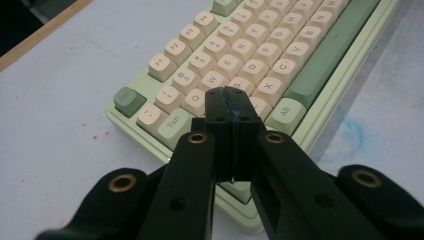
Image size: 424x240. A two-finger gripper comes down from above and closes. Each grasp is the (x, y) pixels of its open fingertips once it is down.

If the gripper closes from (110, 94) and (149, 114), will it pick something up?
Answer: No

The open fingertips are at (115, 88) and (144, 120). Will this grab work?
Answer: No

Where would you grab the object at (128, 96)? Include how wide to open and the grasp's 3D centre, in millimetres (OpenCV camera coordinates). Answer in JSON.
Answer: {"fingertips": [[111, 129], [144, 79]], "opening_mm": 47, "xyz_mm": [-63, -13, 165]}

